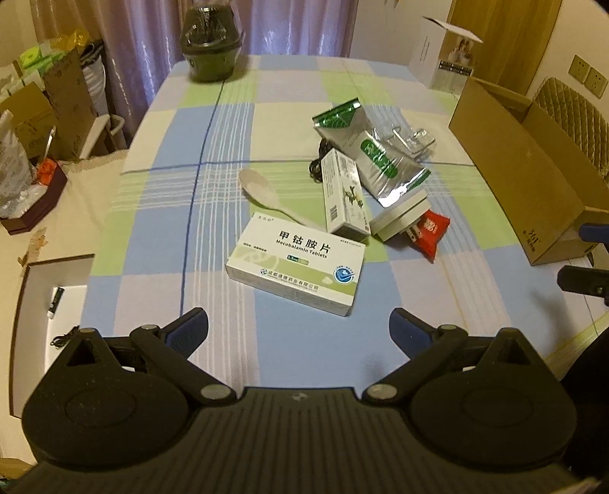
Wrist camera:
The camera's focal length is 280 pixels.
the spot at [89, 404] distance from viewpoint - 4 cm
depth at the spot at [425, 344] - 10 cm
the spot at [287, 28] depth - 120 cm
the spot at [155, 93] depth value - 130 cm
